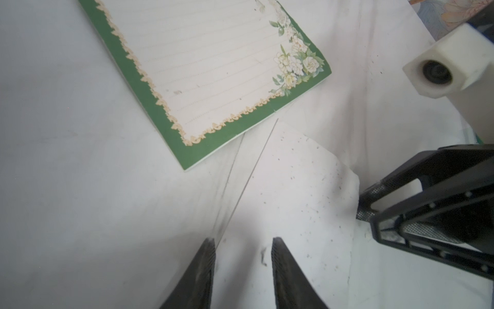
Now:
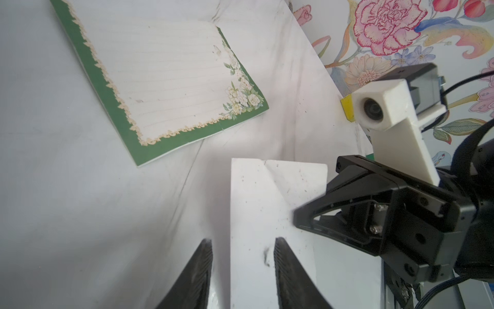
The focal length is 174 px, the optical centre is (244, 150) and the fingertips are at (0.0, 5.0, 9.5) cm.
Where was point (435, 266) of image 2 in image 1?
out of view
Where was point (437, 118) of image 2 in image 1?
out of view
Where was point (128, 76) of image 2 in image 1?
[162, 63]
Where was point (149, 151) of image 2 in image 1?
[194, 152]
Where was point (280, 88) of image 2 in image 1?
[345, 44]
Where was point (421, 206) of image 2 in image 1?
out of view
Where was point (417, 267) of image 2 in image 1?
out of view
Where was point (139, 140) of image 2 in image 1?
[183, 140]
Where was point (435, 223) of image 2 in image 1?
out of view
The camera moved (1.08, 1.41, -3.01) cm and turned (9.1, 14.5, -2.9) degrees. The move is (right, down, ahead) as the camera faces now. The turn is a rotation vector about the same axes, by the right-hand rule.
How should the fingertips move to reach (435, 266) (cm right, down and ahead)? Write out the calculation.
Match in image 1: out of view, so can't triangulate
Depth by eye ≈ 12.5 cm
Right of the camera ≈ 13.8 cm
Down from the camera ≈ 7.9 cm
Offset = (right, down, depth) − fingertips = (13.8, 7.9, 12.5) − (0.0, 5.0, 9.5) = (13.8, 2.9, 3.0) cm
Would the fingertips close on that exact spot? no
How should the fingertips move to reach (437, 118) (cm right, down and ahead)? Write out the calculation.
Match in image 1: out of view, so can't triangulate
Depth by eye ≈ 12.0 cm
Right of the camera = (x − centre x) × depth ÷ focal length = (437 − 244) × 12.0 ÷ 174 = 13.3 cm
Down from the camera = (y − centre y) × depth ÷ focal length = (118 − 150) × 12.0 ÷ 174 = -2.2 cm
Offset = (right, down, depth) − fingertips = (13.3, -2.2, 12.0) − (0.0, 5.0, 9.5) = (13.3, -7.2, 2.5) cm
Would the fingertips close on that exact spot? no
